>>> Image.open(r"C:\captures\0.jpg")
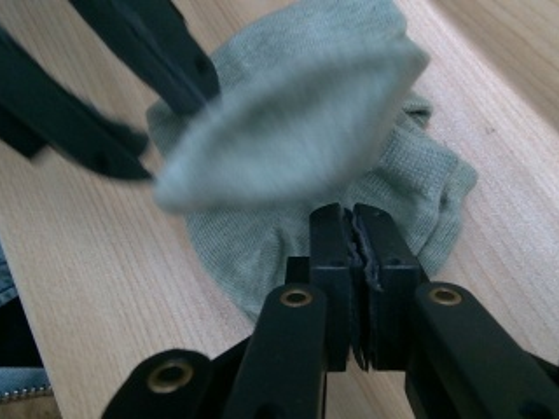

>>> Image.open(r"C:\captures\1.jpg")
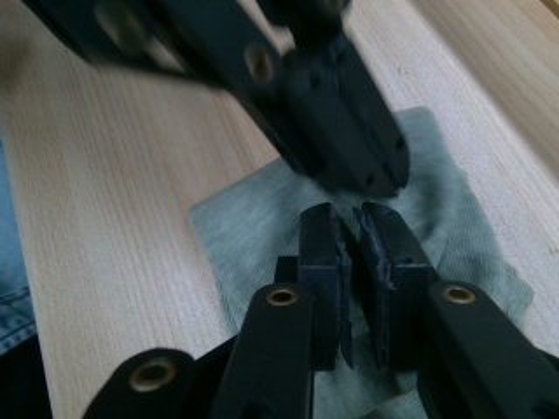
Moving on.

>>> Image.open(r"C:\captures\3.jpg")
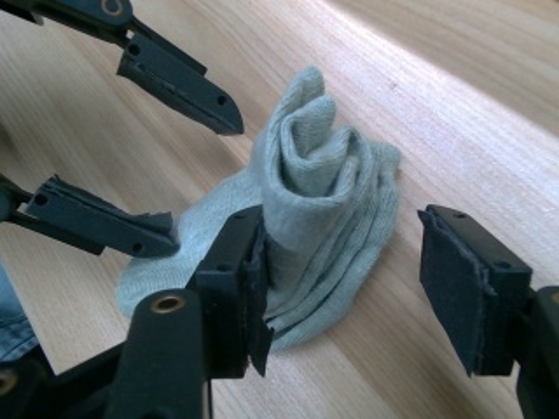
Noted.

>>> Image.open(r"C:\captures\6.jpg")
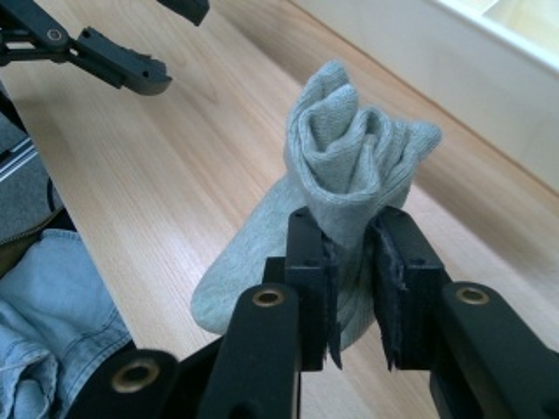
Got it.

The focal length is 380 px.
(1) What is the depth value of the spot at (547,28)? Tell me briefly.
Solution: The spot at (547,28) sits about 7.3 inches away.
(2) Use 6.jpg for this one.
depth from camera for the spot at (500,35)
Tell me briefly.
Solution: Depth: 5.2 inches.
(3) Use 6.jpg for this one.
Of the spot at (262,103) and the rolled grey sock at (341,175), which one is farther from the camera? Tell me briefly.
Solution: I'd go with the spot at (262,103).
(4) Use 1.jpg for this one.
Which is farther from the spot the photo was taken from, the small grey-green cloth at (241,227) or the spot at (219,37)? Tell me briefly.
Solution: The small grey-green cloth at (241,227) is the farther one.
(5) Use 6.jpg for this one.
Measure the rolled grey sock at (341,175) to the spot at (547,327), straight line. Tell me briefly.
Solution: 5.5 inches
